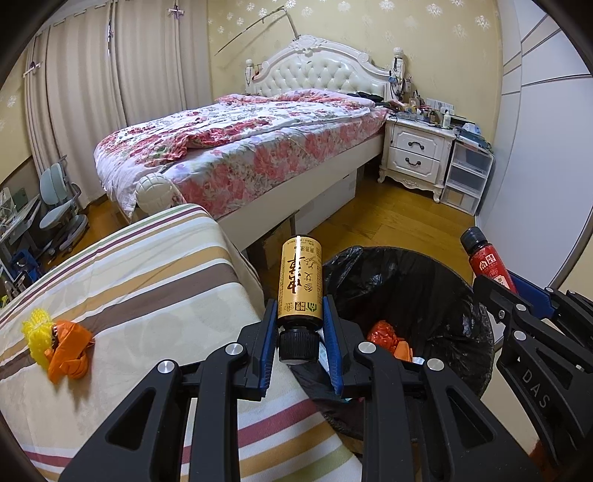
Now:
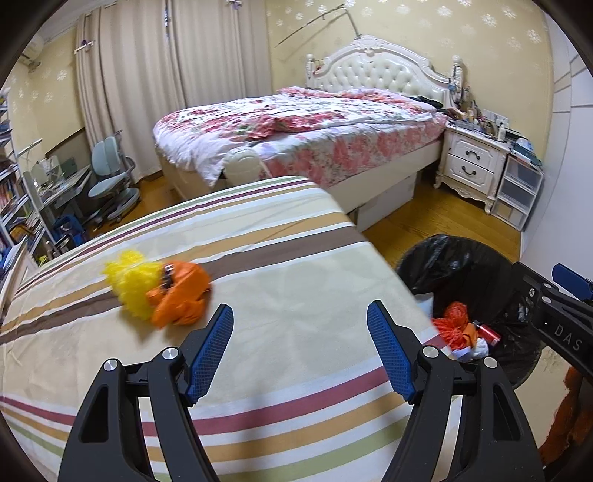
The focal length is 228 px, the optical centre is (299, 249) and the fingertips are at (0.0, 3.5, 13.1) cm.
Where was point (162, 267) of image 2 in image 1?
[52, 328]
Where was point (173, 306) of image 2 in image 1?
[58, 366]
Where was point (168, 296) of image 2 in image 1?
[54, 356]
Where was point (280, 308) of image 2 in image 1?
[139, 365]
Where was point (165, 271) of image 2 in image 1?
[53, 332]
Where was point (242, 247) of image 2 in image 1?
[119, 298]
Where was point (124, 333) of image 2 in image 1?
[46, 383]
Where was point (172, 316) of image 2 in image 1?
[60, 374]
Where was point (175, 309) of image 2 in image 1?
[59, 368]
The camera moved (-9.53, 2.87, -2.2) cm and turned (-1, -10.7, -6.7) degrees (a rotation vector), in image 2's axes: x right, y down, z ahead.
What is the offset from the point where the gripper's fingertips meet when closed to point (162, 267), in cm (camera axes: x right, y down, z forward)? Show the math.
Match in image 1: (52, 328)
Lens distortion: too large to triangulate
Estimated depth ~ 16.5 cm
Right of the camera ~ -11.4 cm
Down from the camera ~ 1.5 cm
From the fingertips = (right, down, depth) - fingertips = (-11.4, 1.5, 16.5) - (0.0, 3.5, 13.1) = (-11.4, -2.0, 3.4) cm
Between the fingers? no
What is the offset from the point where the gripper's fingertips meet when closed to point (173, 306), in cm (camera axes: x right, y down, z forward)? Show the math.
Match in image 1: (58, 366)
Lens distortion: too large to triangulate
Estimated depth ~ 14.1 cm
Right of the camera ~ -9.0 cm
Down from the camera ~ 4.1 cm
From the fingertips = (right, down, depth) - fingertips = (-9.0, 4.1, 14.1) - (0.0, 3.5, 13.1) = (-9.0, 0.6, 1.0) cm
Between the fingers? no
